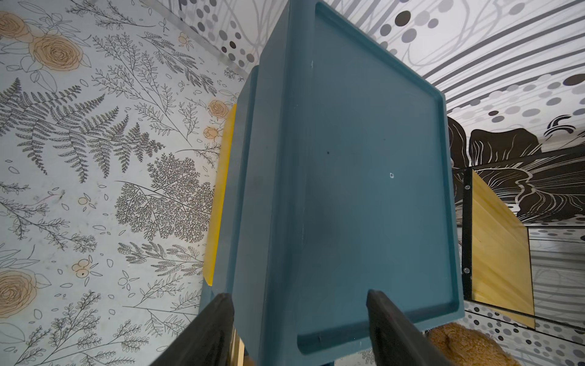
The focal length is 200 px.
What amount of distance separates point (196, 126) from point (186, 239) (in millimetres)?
150

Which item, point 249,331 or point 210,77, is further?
point 210,77

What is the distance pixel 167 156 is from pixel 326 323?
0.886 ft

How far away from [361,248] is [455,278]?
0.118 meters

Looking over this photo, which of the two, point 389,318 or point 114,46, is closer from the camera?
point 389,318

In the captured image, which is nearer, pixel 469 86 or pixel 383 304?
pixel 383 304

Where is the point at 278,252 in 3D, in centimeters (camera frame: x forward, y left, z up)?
(10.2, 0.8, -3.2)

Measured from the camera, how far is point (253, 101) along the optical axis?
0.599 feet

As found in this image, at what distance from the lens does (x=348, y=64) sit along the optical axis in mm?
155

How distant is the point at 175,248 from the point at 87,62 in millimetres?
235

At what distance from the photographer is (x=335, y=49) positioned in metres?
0.149

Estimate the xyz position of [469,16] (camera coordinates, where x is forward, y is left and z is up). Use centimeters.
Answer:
(22.7, -19.3, 17.4)

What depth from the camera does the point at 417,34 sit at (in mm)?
258

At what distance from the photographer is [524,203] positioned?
454 millimetres

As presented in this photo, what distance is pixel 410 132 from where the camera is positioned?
18.5 centimetres

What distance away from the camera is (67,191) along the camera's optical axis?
0.221m

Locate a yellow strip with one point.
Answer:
(222, 196)

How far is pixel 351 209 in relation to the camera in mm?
136
